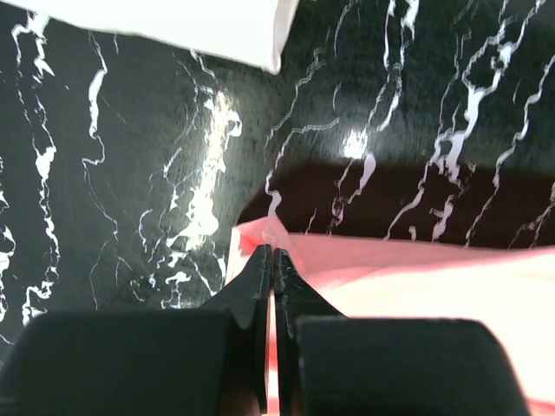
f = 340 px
(1) Estimate how far the point at 520,237 lies from the point at 240,178 in the physical scene. Use centimetres.
Solution: 21.7 cm.
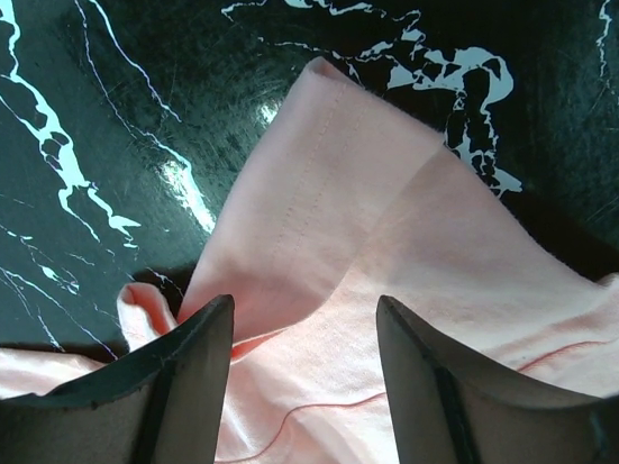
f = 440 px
(2) Estimate how far the point at 308,245 lies from the point at 430,109 in the physical scene. Use centimetres.
Solution: 5.6 cm.
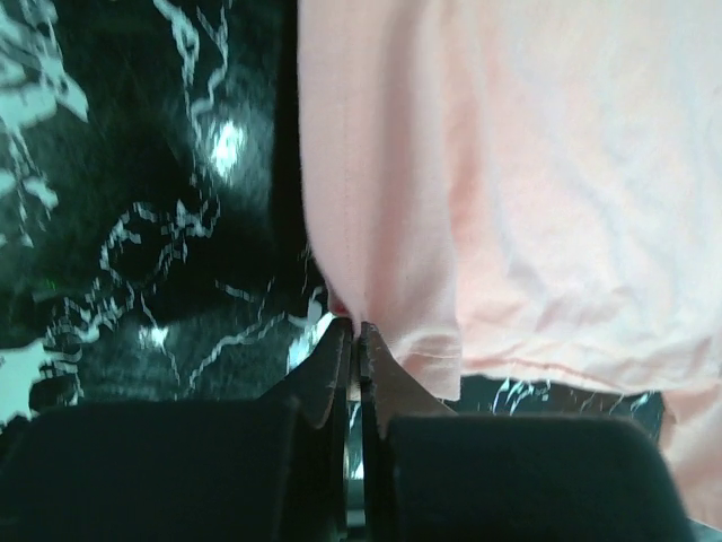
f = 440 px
(3) Estimate how far the point at 375,204 lies from the point at 568,181 in the physical scene. Use centimetres.
Solution: 11.3 cm.
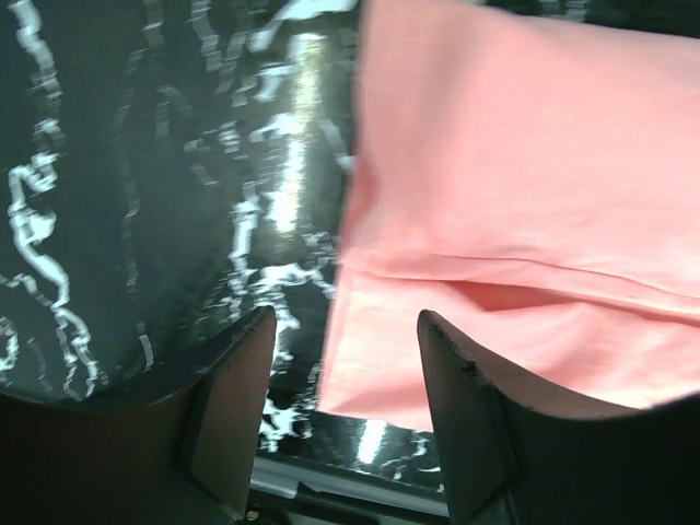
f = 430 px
(4) Estimate how far the point at 31,190 lies from the point at 357,230 in the physical scene. Use centimetres.
Solution: 17.3 cm.
